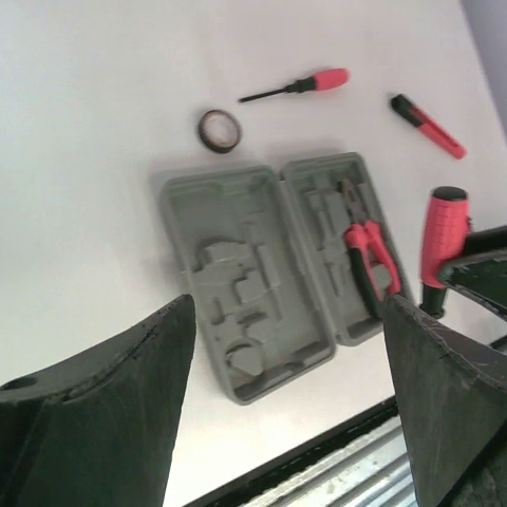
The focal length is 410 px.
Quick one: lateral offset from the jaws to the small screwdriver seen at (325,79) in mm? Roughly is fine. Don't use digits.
Right by forty-two millimetres
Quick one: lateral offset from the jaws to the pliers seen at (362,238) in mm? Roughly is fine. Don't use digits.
Right by seventy-nine millimetres
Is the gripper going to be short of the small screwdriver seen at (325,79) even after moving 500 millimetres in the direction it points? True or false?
False
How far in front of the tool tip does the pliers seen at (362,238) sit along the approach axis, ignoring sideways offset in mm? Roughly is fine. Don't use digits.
Two hundred twenty-four millimetres
